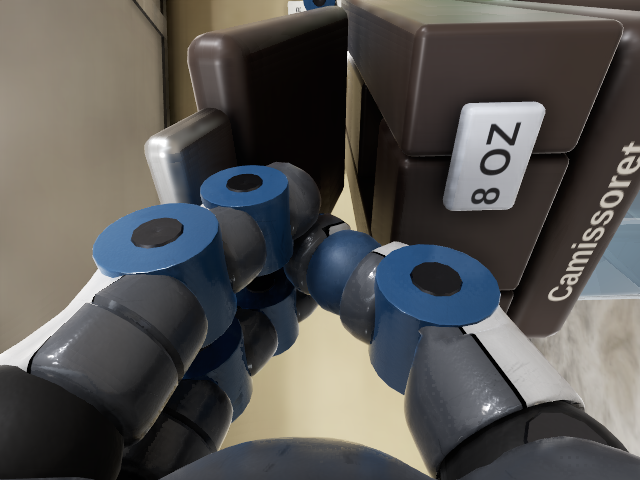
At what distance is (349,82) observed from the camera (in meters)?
0.247

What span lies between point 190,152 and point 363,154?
5.17 inches

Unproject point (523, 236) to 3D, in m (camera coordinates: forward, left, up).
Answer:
(0.118, -0.067, 0.001)

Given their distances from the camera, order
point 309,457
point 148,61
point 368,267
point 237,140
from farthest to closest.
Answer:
point 148,61 → point 237,140 → point 368,267 → point 309,457

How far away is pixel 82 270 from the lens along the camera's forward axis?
0.316 m

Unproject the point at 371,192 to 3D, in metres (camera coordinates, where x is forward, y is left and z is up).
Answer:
(0.199, -0.029, 0.026)

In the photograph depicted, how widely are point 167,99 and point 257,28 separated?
454 mm

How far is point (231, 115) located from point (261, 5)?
1.648ft

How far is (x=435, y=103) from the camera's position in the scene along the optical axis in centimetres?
9.2

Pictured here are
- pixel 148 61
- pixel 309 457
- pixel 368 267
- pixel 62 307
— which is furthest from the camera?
pixel 148 61

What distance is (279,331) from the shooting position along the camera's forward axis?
0.345 ft

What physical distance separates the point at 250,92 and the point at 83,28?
33.4cm

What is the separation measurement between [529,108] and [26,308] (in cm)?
32.1

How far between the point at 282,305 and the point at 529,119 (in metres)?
0.080

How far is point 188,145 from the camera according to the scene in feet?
0.283

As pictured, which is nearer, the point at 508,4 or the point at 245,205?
the point at 245,205

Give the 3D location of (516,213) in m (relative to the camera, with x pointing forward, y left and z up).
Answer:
(0.112, -0.062, 0.008)

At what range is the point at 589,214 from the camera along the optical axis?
0.371ft

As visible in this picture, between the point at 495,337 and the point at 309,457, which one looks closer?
the point at 309,457

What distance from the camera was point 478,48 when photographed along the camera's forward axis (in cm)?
8.5

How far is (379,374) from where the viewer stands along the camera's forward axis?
0.087 metres

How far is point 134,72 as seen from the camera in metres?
0.416

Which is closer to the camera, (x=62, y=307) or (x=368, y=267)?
(x=368, y=267)
